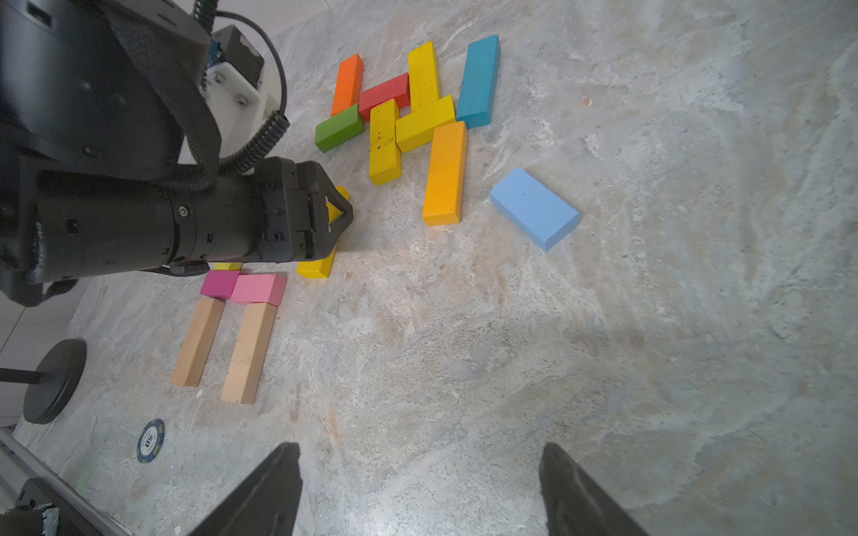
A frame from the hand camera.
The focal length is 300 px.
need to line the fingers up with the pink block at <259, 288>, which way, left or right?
left
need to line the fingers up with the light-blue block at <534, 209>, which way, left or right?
right
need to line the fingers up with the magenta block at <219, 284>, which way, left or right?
left
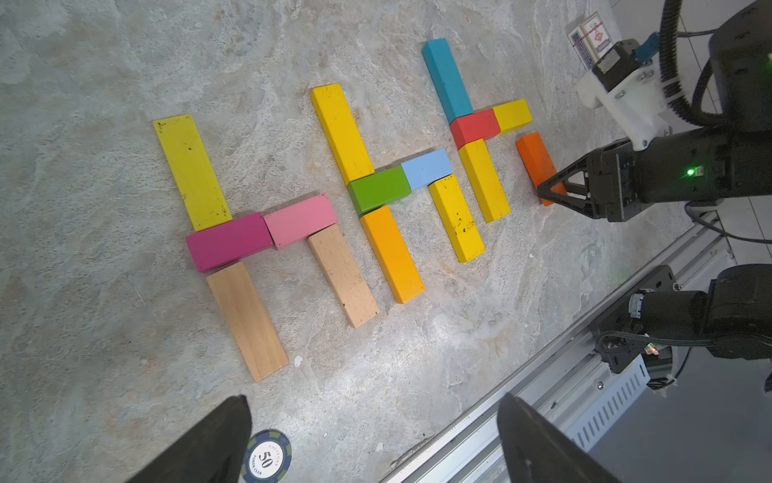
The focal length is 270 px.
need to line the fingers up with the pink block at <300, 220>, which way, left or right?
left
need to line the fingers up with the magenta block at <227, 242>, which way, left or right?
left
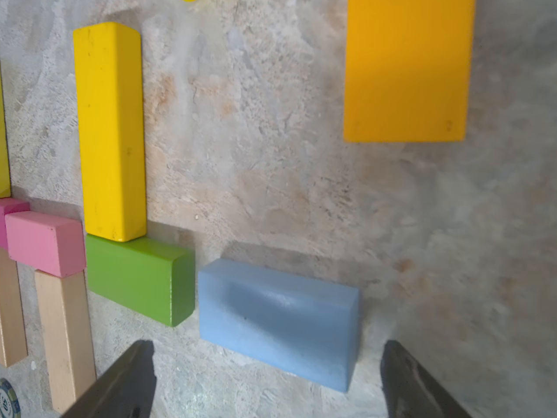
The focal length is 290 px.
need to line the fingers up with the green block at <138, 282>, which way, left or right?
left
